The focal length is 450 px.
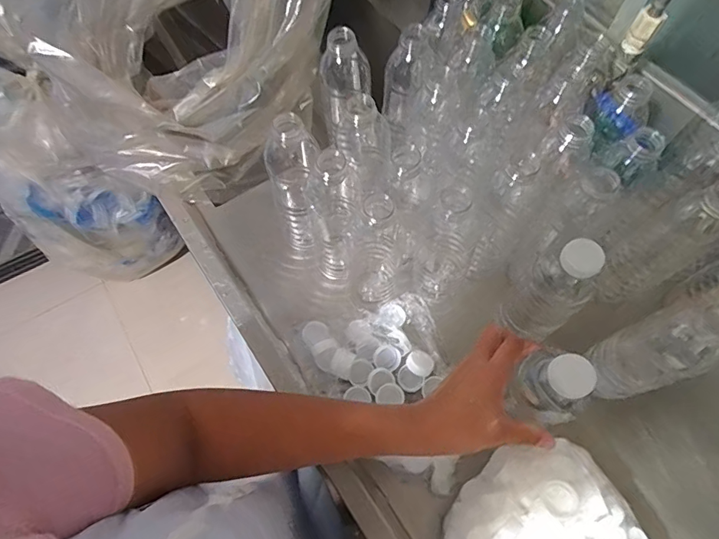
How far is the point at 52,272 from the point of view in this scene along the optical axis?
1.554 metres

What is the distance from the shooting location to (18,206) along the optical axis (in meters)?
1.124

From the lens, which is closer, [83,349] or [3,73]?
[3,73]

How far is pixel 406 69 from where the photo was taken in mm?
503

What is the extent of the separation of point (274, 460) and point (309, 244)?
28.5cm

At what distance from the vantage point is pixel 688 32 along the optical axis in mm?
611

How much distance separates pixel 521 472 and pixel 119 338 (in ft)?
5.552

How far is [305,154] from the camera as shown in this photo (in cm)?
47.6

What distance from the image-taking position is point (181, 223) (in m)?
0.620

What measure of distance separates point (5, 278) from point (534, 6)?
5.873ft

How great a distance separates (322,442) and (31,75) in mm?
1062

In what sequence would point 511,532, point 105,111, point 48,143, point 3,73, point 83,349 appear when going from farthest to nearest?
point 83,349 → point 48,143 → point 3,73 → point 105,111 → point 511,532

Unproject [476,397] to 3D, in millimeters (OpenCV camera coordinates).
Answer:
(102, 112, 394)

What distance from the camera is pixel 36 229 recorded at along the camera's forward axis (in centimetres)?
119.5

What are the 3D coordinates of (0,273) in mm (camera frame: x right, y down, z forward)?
(-1251, 16, 1558)

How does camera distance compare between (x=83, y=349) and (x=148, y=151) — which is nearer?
(x=148, y=151)

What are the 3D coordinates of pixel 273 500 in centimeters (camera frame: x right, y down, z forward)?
(-8.1, 22.0, 42.8)

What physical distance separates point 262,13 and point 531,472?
0.590 metres

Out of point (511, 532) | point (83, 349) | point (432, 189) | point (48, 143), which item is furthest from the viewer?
point (83, 349)

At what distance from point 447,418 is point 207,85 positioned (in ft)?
1.634

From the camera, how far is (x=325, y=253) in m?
0.591

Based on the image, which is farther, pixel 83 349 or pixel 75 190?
pixel 83 349

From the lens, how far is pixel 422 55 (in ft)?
1.618
